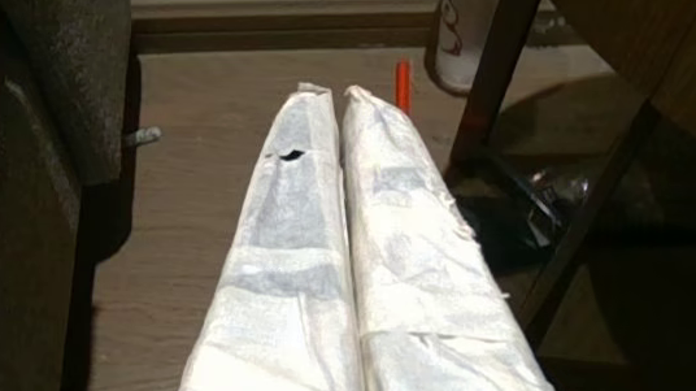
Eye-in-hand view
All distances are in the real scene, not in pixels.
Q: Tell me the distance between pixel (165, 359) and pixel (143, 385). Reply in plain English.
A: I get 1.2 inches.
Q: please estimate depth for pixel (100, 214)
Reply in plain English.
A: It's roughly 34.2 inches from the lens.
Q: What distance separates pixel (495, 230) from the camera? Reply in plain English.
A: About 33.4 inches.
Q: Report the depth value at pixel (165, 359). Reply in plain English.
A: Maybe 31.0 inches.
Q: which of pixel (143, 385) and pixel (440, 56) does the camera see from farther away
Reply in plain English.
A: Pixel (440, 56), it's more distant.
